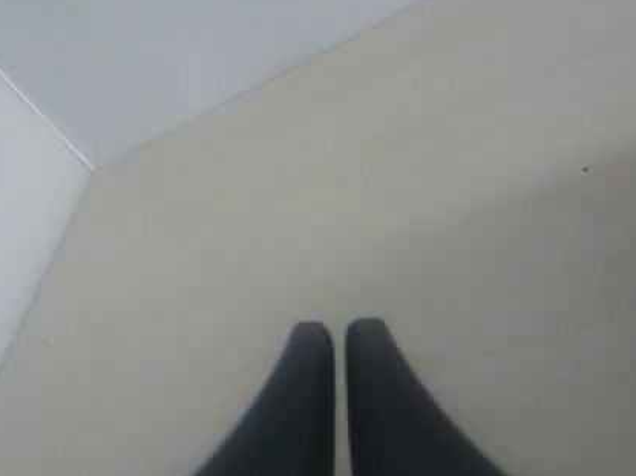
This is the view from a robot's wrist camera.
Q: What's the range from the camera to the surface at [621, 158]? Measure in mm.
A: Approximately 362 mm.
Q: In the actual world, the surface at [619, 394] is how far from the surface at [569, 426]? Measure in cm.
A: Approximately 2.2 cm.
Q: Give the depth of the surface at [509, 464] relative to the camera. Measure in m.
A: Approximately 0.284 m.
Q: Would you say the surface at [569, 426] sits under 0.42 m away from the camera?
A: Yes.
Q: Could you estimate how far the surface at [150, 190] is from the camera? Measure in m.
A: Approximately 0.612 m.
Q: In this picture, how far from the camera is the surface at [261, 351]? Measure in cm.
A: Approximately 40.1 cm.
